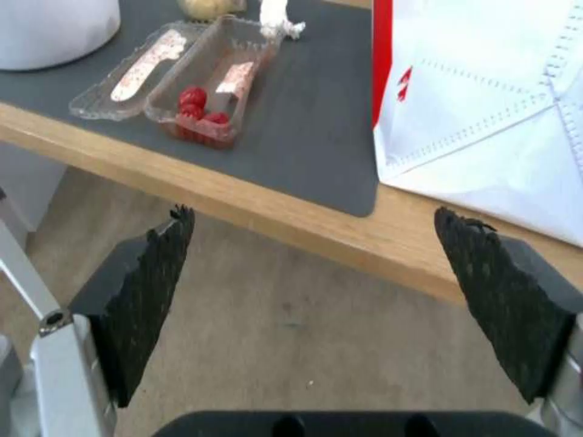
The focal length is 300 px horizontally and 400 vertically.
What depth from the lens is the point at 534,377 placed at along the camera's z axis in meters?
0.08

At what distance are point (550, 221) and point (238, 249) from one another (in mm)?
1051

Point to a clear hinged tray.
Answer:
(188, 79)

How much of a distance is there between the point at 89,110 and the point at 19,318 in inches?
39.64

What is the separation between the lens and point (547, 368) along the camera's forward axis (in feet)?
0.25

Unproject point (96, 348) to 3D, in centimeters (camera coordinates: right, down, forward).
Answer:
(-4.7, 2.3, 7.0)

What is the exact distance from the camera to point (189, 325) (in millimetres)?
1020

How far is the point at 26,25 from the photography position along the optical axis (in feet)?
1.13

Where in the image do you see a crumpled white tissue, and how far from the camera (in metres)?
(277, 18), 0.441 metres

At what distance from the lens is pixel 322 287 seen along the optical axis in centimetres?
113.1

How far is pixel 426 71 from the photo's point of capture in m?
0.24

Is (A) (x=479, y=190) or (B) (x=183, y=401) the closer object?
(A) (x=479, y=190)

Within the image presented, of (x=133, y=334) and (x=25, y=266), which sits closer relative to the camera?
(x=133, y=334)

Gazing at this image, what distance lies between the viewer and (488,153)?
246 mm

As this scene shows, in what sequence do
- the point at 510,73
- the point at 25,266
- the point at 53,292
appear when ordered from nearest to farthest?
the point at 510,73 < the point at 25,266 < the point at 53,292

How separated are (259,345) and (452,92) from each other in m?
0.90

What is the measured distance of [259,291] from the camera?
1.11 meters

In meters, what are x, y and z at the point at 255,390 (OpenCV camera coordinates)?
(-0.117, 0.406, 0.921)

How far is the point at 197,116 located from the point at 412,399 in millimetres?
937
